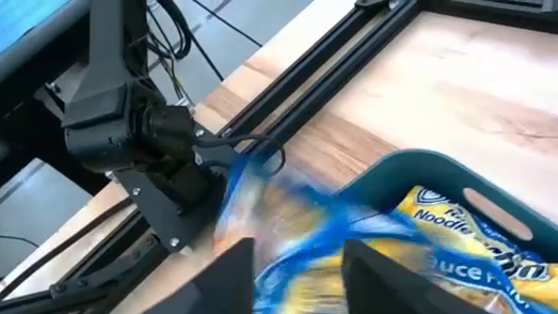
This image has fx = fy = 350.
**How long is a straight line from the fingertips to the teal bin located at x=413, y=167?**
About 16.1 cm

